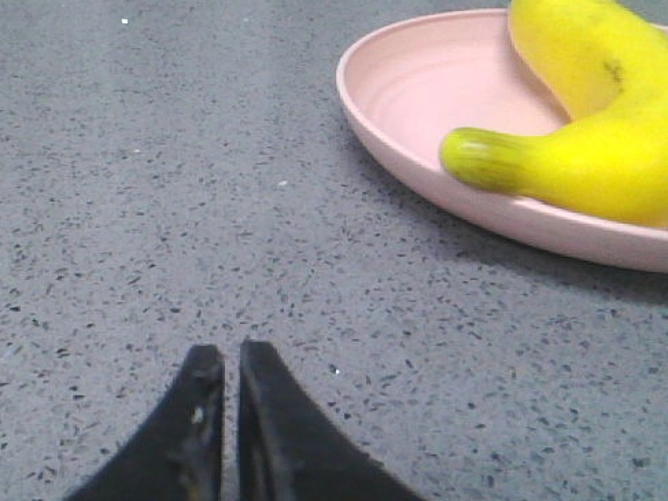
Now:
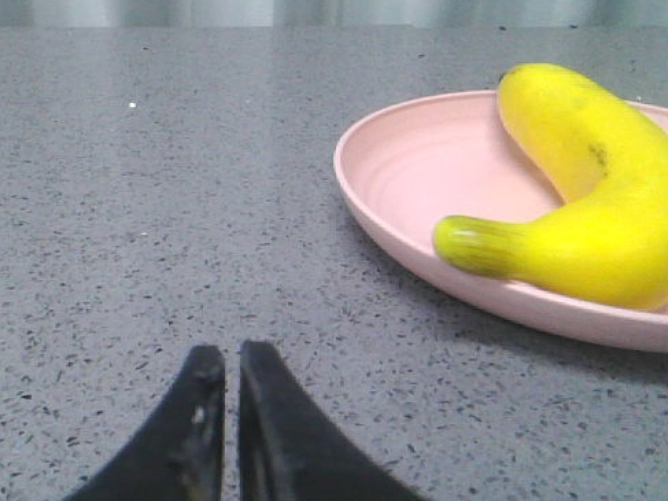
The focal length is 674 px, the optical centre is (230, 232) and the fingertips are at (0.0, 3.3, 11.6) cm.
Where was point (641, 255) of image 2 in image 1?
[657, 170]
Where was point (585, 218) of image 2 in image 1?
[599, 132]
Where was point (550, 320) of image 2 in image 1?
[556, 239]
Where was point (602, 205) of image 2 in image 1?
[618, 119]
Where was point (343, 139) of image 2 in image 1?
[346, 55]
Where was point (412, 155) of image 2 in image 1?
[417, 75]
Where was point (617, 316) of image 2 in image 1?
[627, 233]
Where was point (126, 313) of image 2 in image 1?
[118, 229]
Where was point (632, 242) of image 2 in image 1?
[648, 156]
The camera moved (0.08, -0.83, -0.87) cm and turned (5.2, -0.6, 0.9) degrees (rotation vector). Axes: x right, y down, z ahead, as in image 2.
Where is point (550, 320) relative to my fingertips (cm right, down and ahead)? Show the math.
Match in image 1: (556, 239)
Lens distortion: small
Corrected for the turn = (556, 239) rotated by (-5.2, 0.6, -0.9) degrees = (567, 295)
Disparity in y = 295 - 320 = -25 px
Pixels from centre = 295 - 232 = 63 px
Depth = (focal length × move down - pixels from centre × move ahead) / disparity = (674 × (-0.83) - 63 × (-0.87)) / (-25) = (-559.42 - (-54.81)) / (-25) = -504.61 / (-25) = 20.2 cm
Right of the camera = (x - centre x) × depth / focal length = (550 - 230) × 20.2 / 674 = 9.6 cm
Down from the camera = (y - centre y) × depth / focal length = (320 - 232) × 20.2 / 674 = 2.6 cm
Offset = (right, down, depth) - fingertips = (9.6, 2.6, 20.2) - (0.0, 3.3, 11.6) = (9.6, -0.7, 8.6) cm
Between the fingers? no
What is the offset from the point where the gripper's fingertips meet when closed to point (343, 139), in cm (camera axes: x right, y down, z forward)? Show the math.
Match in image 1: (346, 55)
Lens distortion: small
Corrected for the turn = (346, 55) rotated by (-5.2, 0.6, -0.9) degrees = (349, 117)
Disparity in y = 117 - 139 = -22 px
Pixels from centre = 117 - 232 = -115 px
Depth = (focal length × move down - pixels from centre × move ahead) / disparity = (674 × (-0.83) - (-115) × (-0.87)) / (-22) = (-559.42 - 100.05) / (-22) = -659.47 / (-22) = 30.0 cm
Right of the camera = (x - centre x) × depth / focal length = (343 - 230) × 30.0 / 674 = 5.0 cm
Down from the camera = (y - centre y) × depth / focal length = (139 - 232) × 30.0 / 674 = -4.1 cm
Offset = (right, down, depth) - fingertips = (5.0, -4.1, 30.0) - (0.0, 3.3, 11.6) = (5.0, -7.4, 18.4) cm
Between the fingers? no
